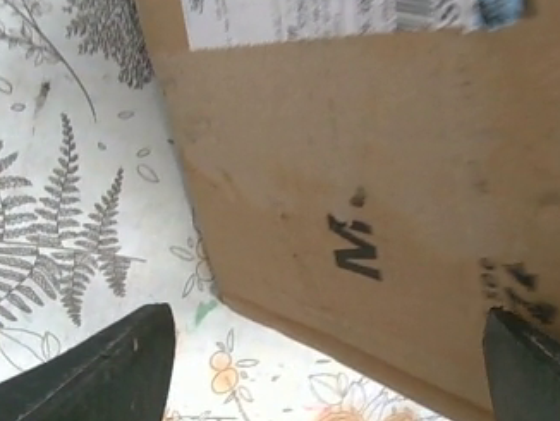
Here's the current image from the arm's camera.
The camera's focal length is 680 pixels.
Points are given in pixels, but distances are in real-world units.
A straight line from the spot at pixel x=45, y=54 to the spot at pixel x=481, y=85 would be 0.169 m long.
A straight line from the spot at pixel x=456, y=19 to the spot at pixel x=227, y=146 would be 0.111 m long.
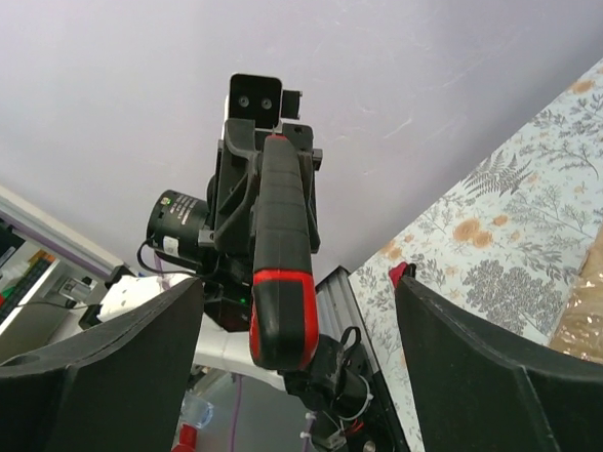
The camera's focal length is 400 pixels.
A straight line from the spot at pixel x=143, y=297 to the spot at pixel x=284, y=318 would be 0.416 m long.
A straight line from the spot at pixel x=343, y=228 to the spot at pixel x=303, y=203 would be 0.662 m long.
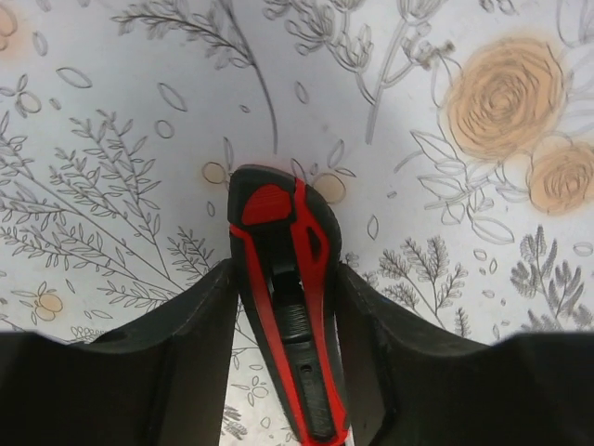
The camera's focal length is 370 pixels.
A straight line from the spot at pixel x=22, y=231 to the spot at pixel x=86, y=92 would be 0.065 m long.
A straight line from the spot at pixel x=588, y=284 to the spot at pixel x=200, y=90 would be 0.177 m long.
